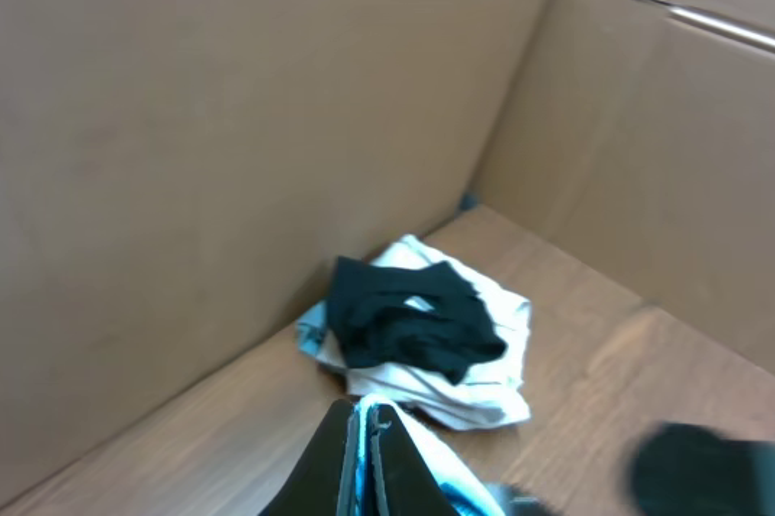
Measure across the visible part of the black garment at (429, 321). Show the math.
Physical span ≈ 21.7 cm
Edge pixels: (328, 317), (492, 324)
Apparent span = √((492 − 328)² + (324 − 317)²) = 164 px
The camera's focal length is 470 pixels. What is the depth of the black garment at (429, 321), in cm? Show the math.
Distance from the camera = focal length × physical span ÷ apparent span = 470 × 21.7 ÷ 164 = 62.2 cm
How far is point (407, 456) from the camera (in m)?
0.069
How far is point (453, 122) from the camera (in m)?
0.757
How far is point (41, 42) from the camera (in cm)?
26.8
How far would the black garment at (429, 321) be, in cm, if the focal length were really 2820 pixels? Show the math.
Distance from the camera = focal length × physical span ÷ apparent span = 2820 × 21.7 ÷ 164 = 373.1 cm
